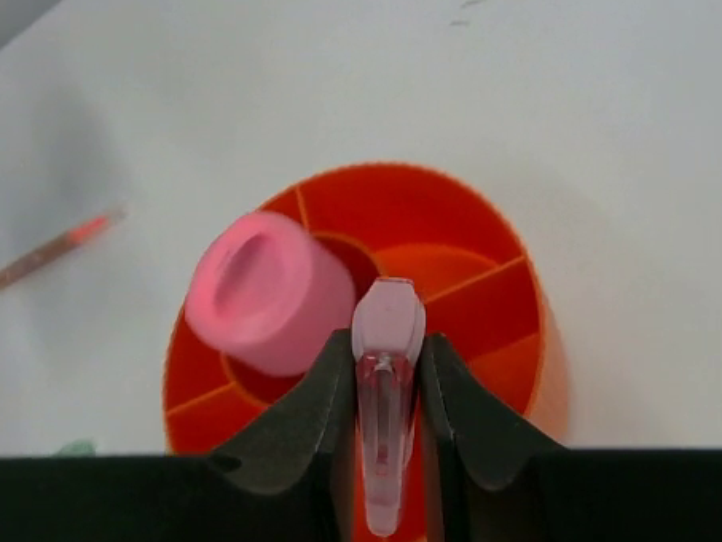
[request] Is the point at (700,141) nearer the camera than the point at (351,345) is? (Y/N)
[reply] N
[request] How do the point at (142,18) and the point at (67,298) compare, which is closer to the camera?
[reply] the point at (67,298)
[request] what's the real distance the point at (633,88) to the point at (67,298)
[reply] ~14.8 in
